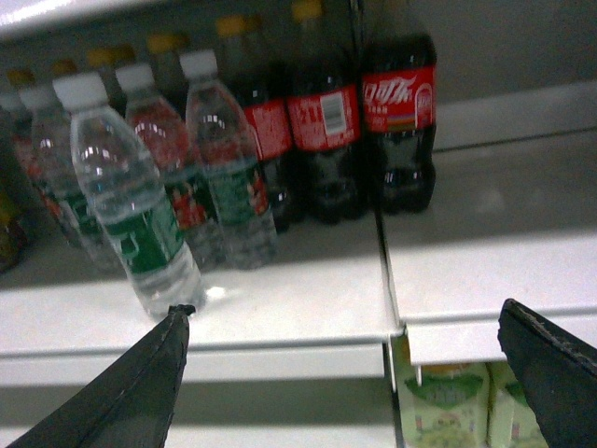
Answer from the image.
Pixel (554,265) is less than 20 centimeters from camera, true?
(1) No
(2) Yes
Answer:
(1)
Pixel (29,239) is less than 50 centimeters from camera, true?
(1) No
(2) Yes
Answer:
(1)
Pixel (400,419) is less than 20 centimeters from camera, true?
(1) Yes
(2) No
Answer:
(2)
